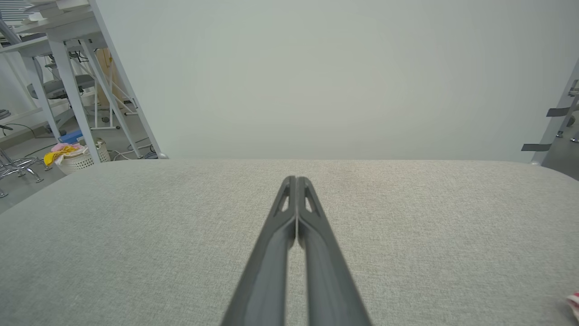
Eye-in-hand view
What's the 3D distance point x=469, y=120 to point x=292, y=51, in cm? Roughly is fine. 47 cm
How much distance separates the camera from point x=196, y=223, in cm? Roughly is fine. 31 cm
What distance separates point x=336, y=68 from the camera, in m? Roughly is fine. 0.55 m
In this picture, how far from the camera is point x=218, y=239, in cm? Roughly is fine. 28 cm
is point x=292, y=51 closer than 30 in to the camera yes
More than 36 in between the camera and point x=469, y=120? no
